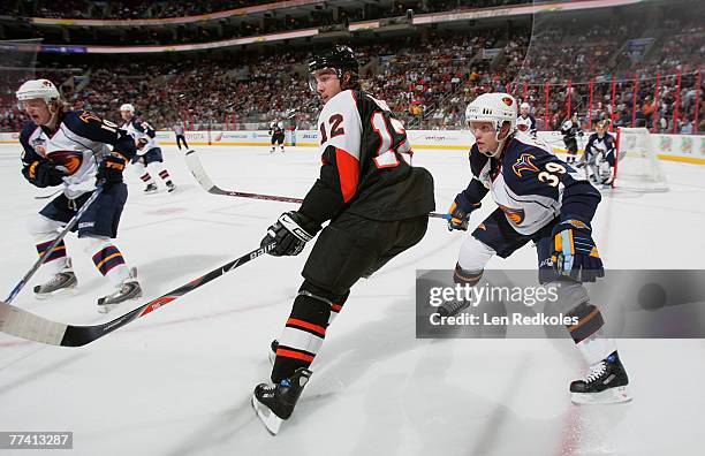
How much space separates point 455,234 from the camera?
4566 millimetres

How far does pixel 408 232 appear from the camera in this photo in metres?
1.79

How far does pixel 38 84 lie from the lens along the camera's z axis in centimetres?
277

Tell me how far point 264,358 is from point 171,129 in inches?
808

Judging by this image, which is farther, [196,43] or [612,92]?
[196,43]

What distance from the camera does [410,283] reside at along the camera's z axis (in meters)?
3.26

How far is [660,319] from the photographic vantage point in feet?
8.42

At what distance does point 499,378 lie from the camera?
6.71 ft

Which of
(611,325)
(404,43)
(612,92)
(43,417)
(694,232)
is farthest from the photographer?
(404,43)

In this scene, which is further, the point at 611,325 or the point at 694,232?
the point at 694,232

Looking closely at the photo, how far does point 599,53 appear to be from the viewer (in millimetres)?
11289

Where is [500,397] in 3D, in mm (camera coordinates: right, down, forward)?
(584, 670, 1886)

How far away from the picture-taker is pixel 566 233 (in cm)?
177

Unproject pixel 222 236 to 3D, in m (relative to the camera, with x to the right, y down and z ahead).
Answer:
(-1.25, 0.08, 4.61)

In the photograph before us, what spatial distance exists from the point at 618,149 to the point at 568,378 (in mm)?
6826

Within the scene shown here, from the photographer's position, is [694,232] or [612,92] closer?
[694,232]

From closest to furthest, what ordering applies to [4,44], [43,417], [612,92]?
[43,417]
[612,92]
[4,44]

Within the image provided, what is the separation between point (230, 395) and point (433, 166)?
854cm

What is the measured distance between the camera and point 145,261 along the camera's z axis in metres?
3.83

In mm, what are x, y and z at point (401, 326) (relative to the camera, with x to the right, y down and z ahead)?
(266, 535, 2598)

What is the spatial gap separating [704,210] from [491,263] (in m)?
3.54

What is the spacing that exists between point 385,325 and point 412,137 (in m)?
13.1

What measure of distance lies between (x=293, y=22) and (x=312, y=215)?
2981cm
